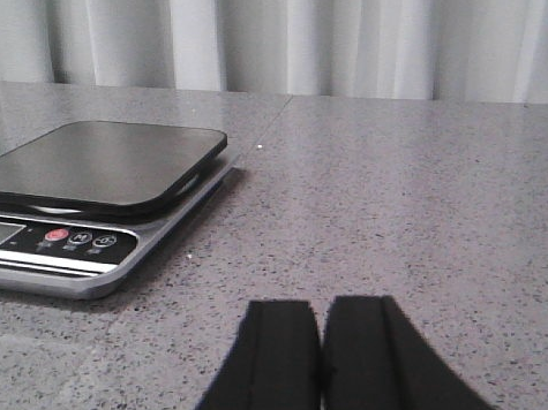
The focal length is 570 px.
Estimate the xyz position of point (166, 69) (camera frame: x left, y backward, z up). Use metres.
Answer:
(0.146, -0.781, 0.185)

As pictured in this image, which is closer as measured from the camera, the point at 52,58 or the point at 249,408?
the point at 249,408

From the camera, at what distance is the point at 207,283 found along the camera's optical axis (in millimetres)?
320

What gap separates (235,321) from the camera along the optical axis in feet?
0.95

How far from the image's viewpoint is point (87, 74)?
796mm

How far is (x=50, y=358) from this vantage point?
0.881ft

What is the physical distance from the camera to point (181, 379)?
25.3 cm

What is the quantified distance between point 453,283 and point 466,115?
0.36m

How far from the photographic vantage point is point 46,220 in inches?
13.48

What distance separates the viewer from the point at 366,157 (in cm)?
50.5

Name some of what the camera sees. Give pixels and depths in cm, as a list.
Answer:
- scale (82, 195): 34.5 cm

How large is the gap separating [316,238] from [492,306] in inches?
4.59

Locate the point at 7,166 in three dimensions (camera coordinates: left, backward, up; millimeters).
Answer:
(176, -390, 26)

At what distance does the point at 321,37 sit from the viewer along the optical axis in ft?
2.29

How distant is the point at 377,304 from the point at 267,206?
1.016 feet

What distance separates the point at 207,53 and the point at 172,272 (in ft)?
1.50

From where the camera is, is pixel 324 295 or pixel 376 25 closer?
pixel 324 295

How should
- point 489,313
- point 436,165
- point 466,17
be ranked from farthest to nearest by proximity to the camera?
1. point 466,17
2. point 436,165
3. point 489,313
